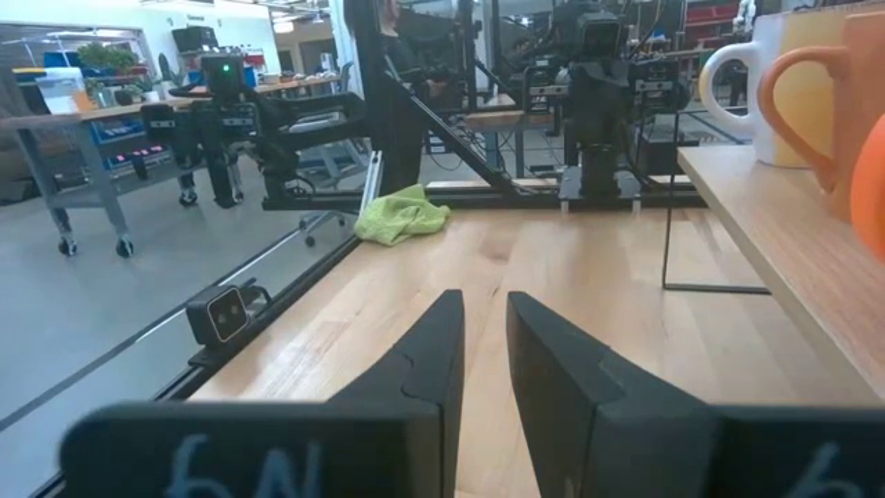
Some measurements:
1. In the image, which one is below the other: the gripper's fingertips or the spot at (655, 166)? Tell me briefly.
The gripper's fingertips appear below the spot at (655, 166) in the image.
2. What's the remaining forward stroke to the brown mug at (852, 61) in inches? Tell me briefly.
Around 5.1 in forward.
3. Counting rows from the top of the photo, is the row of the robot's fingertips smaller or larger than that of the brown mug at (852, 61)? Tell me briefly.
The row number is larger for the robot's fingertips.
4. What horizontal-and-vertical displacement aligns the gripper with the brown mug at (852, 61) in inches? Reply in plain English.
7.1 in to the right and 2.5 in up in the gripper's own frame.
